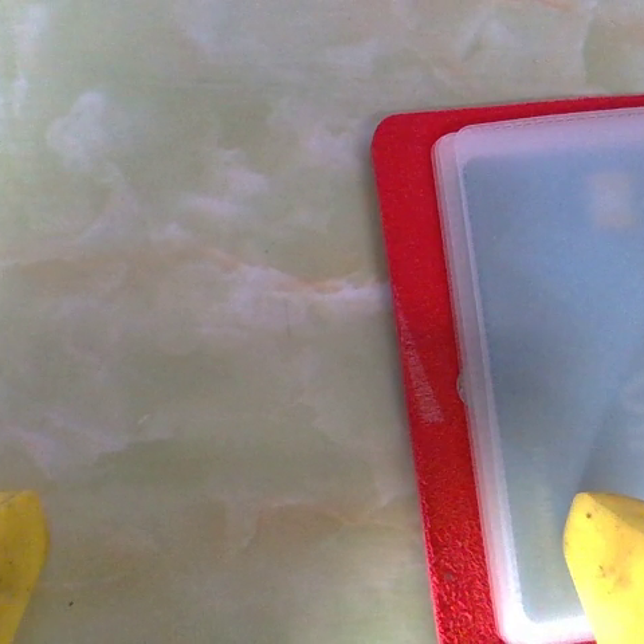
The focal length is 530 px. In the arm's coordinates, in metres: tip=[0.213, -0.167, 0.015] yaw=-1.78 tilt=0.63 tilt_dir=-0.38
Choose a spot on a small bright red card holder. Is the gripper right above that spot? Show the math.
Small bright red card holder: at (405, 137)
Where the gripper would land: (299, 481)
Error right in the image ~ 0.019 m
Error up in the image ~ 0.065 m
Image right, in the arm's axes = (cos(yaw), sin(yaw)) = (cos(-1.78), sin(-1.78)) = (-0.208, -0.978)
Image up, in the arm's axes = (-sin(yaw), cos(yaw)) = (0.978, -0.208)
Move = error right * image right + error up * image up = 0.019 * (-0.208, -0.978) + 0.065 * (0.978, -0.208) = (0.060, -0.032) m
New position = tip + move = (0.213, -0.167) + (0.060, -0.032) = (0.273, -0.199) m
Length of the move = sqrt(0.060**2 + (-0.032)**2) = 0.068 m
Lined up (within 0.02 m)? 0.068 >= 0.02, so no
